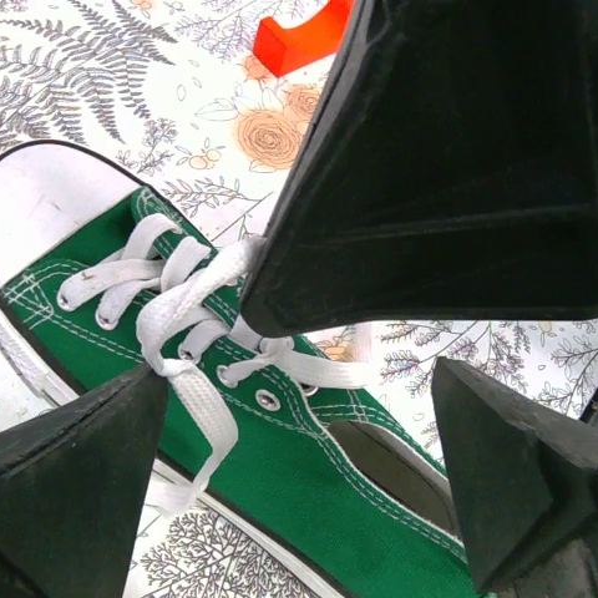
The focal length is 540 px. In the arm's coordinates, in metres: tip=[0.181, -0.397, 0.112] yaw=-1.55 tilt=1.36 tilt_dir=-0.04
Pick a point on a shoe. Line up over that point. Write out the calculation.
Shoe: pixel (106, 287)
Going straight down, the gripper lands at: (297, 372)
Offset right in the picture ≈ -0.058 m
Offset up in the picture ≈ 0.041 m
Picture right, in the arm's axes = (cos(yaw), sin(yaw)) = (cos(-1.55), sin(-1.55)) = (0.021, -1.000)
Picture up, in the arm's axes = (-sin(yaw), cos(yaw)) = (1.000, 0.021)
Move = offset right × picture right + offset up × picture up = -0.058 × (0.021, -1.000) + 0.041 × (1.000, 0.021) = (0.040, 0.059) m
Target = tip + move = (0.181, -0.397) + (0.040, 0.059) = (0.221, -0.338) m
Length of the move = √(0.040² + 0.059²) = 0.071 m
Lined up to begin with (within 0.02 m)? 0.071 ≥ 0.02, so no
